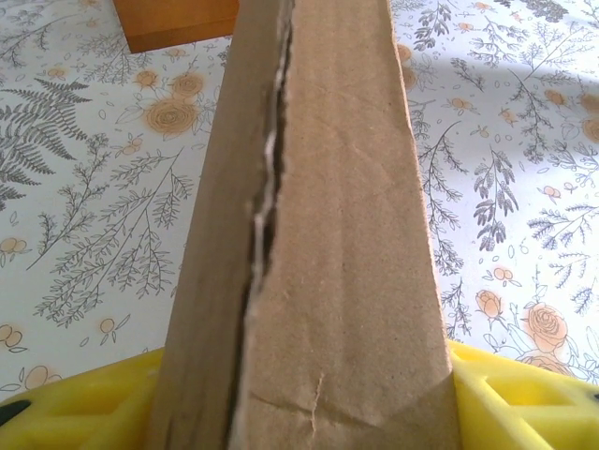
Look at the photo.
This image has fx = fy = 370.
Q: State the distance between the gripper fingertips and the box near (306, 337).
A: 2.7 cm
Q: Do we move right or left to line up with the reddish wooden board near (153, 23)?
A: Left
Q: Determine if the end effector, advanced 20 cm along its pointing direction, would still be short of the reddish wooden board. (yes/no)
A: Yes
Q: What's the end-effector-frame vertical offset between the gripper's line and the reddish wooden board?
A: Up 9.5 cm
